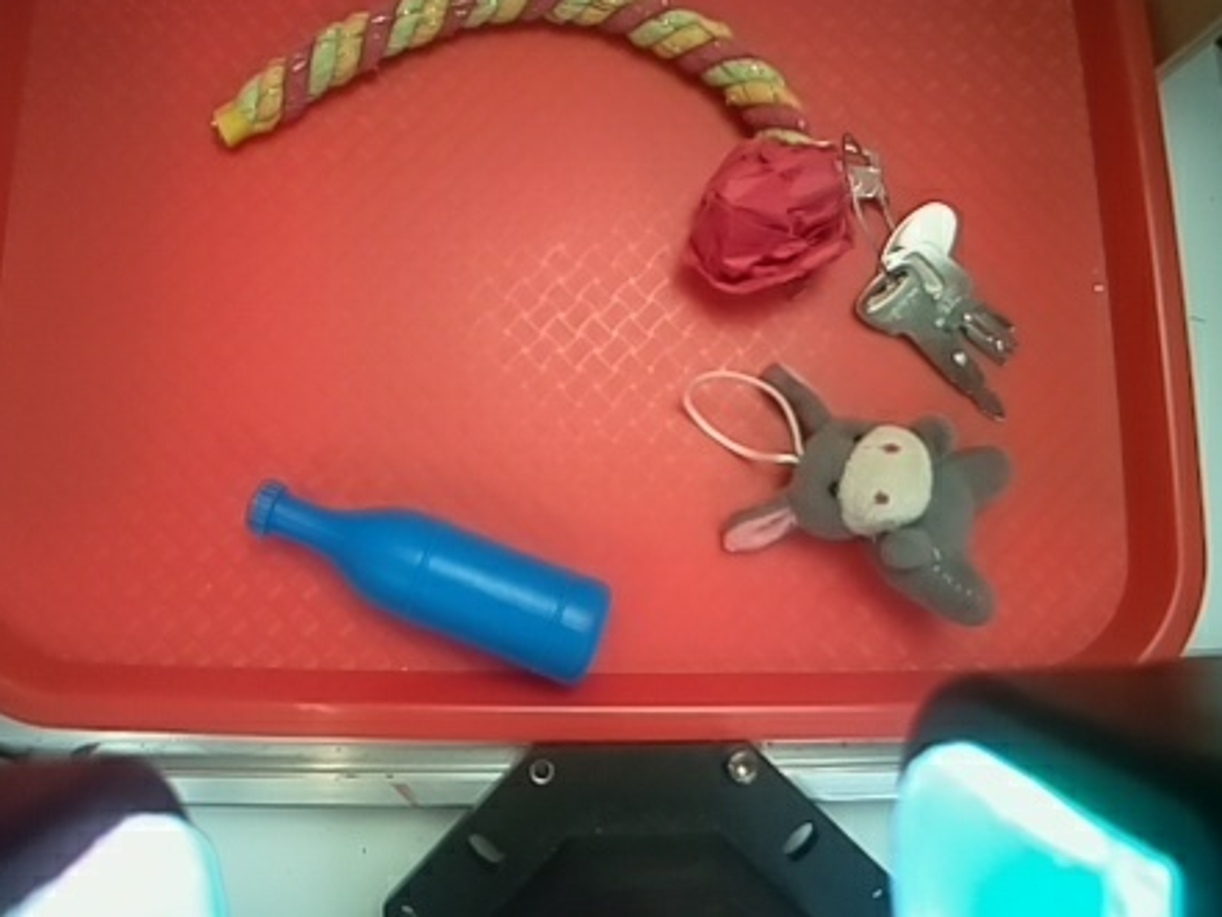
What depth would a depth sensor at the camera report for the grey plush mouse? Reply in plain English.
It's roughly 0.258 metres from the lens.
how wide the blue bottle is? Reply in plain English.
Around 0.032 metres across.
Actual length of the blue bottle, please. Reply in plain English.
Best guess, 0.112 metres.
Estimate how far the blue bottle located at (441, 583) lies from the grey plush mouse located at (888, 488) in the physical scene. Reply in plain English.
Straight line: 0.130 metres.
